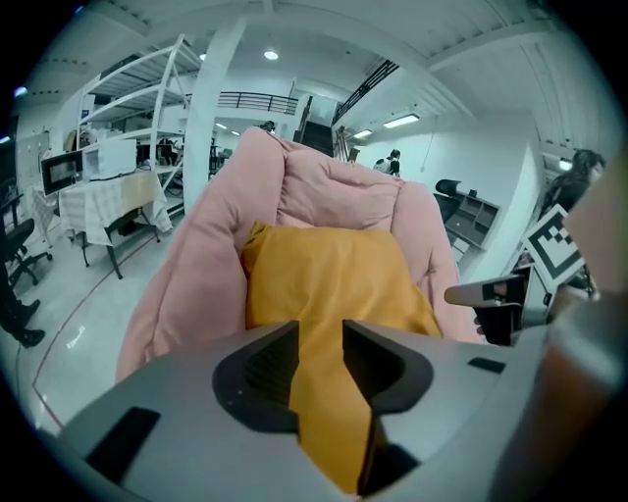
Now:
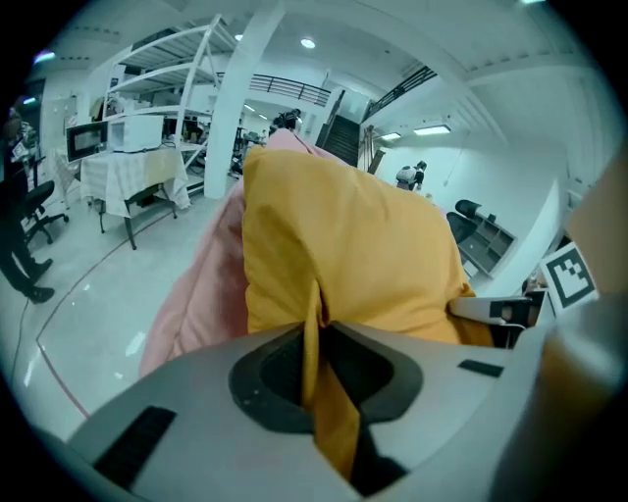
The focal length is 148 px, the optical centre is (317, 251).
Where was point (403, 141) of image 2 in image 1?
[375, 136]
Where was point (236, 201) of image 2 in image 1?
[211, 196]
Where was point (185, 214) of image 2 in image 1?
[168, 236]
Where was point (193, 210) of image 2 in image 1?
[176, 232]
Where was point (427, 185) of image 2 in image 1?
[404, 173]
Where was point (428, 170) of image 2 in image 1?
[402, 158]
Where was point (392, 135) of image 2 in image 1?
[364, 133]
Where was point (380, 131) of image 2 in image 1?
[351, 131]
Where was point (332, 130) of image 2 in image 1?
[304, 136]
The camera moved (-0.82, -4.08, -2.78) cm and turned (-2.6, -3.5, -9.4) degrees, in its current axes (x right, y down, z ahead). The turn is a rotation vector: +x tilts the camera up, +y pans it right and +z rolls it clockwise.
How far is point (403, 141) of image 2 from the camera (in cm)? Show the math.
Same point in image 1: (375, 136)
Lens distortion: too large to triangulate
Depth by eye ≈ 403.0 cm
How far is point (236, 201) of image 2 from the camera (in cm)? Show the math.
Same point in image 1: (211, 196)
Lens distortion: too large to triangulate
Depth by eye ≈ 24.9 cm
